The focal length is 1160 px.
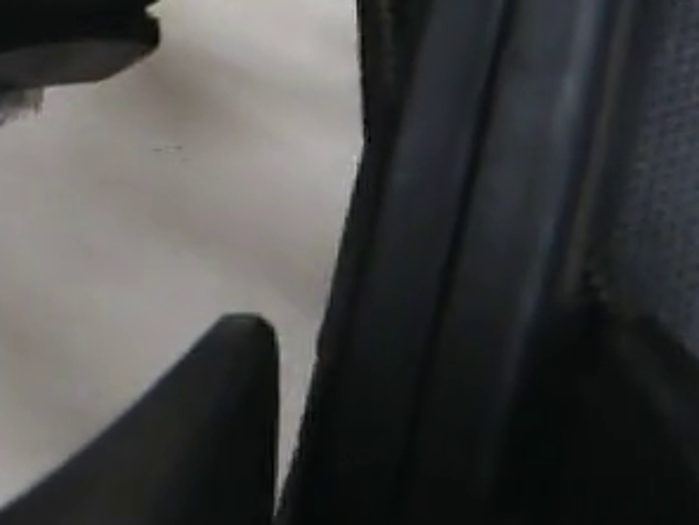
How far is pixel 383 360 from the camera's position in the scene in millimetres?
104

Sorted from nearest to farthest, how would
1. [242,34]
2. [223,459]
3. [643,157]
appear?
[223,459], [643,157], [242,34]

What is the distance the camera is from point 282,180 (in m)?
0.32

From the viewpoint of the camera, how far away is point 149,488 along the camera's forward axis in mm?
84

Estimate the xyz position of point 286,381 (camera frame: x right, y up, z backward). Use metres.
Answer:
(-0.017, -0.032, -0.325)

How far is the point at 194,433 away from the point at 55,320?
24.4 centimetres

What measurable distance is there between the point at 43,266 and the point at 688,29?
24.0 centimetres

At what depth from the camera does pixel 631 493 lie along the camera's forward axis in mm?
104

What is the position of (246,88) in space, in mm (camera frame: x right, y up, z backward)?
(-29, 48, -323)

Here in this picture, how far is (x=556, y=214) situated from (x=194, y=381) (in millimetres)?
34

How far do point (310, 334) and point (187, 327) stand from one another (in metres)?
0.03

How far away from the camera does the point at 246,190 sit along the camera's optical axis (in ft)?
1.06

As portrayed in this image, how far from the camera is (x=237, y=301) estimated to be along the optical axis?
0.33 m

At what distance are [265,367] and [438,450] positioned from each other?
1.8 cm

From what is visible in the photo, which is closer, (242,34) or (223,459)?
(223,459)

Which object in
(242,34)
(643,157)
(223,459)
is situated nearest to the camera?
(223,459)

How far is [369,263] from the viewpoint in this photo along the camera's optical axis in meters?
0.10

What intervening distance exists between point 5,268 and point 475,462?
0.25 meters

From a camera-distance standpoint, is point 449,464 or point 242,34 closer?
point 449,464

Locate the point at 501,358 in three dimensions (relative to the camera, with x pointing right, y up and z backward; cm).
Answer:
(1.3, -0.8, -10.3)

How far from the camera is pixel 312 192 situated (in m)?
0.32

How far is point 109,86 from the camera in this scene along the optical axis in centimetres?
32.4

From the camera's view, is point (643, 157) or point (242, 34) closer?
point (643, 157)
